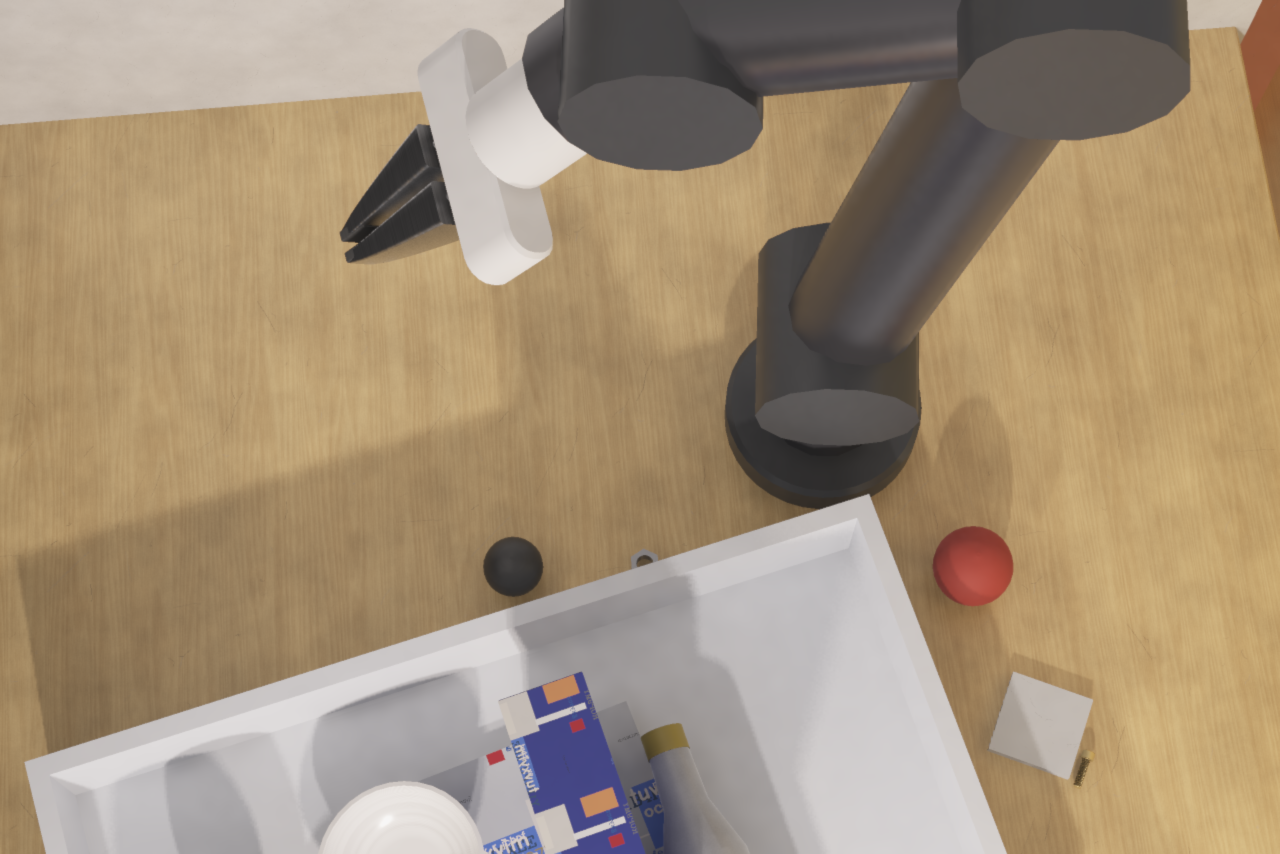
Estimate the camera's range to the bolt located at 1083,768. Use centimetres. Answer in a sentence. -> The bolt located at 1083,768 sits about 155cm away.
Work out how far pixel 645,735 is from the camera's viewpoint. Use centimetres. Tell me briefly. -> 152cm from the camera.
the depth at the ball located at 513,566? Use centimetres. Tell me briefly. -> Maybe 157cm.
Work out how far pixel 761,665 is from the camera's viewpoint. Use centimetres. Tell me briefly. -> Looks like 158cm.
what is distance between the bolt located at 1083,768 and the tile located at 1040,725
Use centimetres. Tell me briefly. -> Approximately 4cm.
